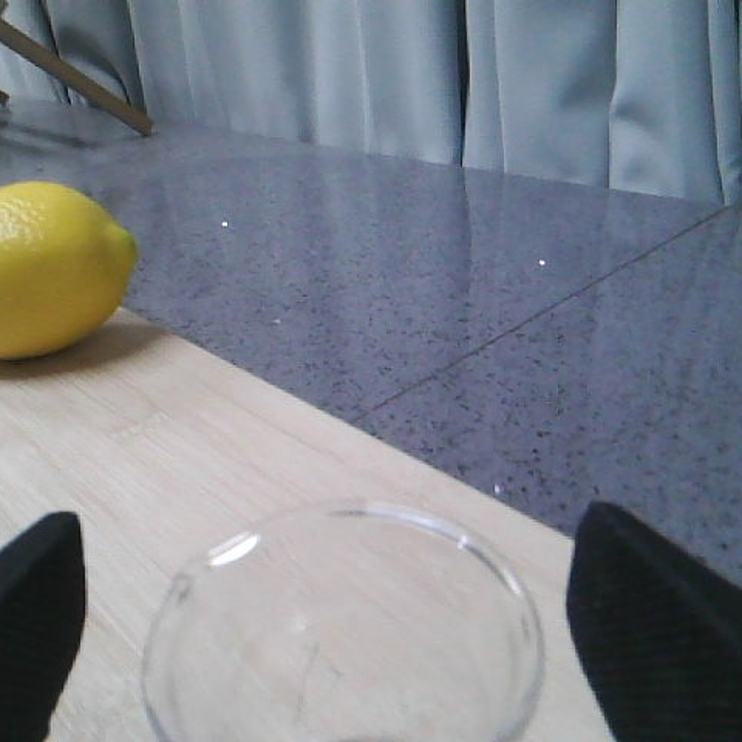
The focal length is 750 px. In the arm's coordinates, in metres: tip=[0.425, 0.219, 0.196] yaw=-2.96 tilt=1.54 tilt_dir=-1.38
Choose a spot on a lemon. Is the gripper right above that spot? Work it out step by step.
Lemon: pixel (20, 269)
Spot straight below the gripper: below the picture
Offset right in the picture ~ -0.111 m
Offset up in the picture ~ 0.167 m
Picture right, in the arm's axes = (cos(yaw), sin(yaw)) = (cos(-2.96), sin(-2.96)) = (-0.984, -0.181)
Picture up, in the arm's axes = (-sin(yaw), cos(yaw)) = (0.181, -0.984)
Move = offset right * picture right + offset up * picture up = -0.111 * (-0.984, -0.181) + 0.167 * (0.181, -0.984) = (0.139, -0.144) m
New position = tip + move = (0.425, 0.219) + (0.139, -0.144) = (0.564, 0.075) m
Length of the move = sqrt(0.139**2 + (-0.144)**2) = 0.200 m
Lined up (within 0.02 m)? 0.200 >= 0.02, so no
